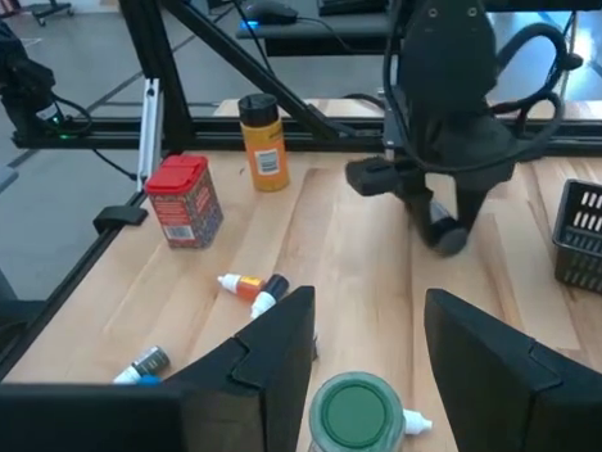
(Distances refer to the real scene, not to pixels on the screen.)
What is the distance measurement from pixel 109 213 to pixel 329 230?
26.5 cm

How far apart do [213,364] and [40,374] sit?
372mm

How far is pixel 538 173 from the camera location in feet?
1.65

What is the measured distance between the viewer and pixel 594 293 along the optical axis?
13.89 inches

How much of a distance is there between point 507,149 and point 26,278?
1.97m

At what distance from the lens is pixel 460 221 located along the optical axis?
40.8 centimetres

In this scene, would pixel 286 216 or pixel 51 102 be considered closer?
pixel 286 216

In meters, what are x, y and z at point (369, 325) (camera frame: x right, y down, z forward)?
(0.060, 0.087, 0.358)

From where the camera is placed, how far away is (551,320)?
1.108ft

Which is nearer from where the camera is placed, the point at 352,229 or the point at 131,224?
the point at 352,229

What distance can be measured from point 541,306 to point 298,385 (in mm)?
346

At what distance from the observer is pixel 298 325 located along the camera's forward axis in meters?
0.08

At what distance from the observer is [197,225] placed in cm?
44.2

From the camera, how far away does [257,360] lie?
0.221 feet

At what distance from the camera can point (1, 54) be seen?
1.973 ft

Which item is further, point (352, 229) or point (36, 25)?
point (36, 25)

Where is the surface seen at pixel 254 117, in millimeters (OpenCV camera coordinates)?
(-51, -122, 476)

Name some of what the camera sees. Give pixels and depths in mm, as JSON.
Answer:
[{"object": "bottle", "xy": [451, 234], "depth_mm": 396}, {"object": "green-lidded jar", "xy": [358, 412], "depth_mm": 192}]
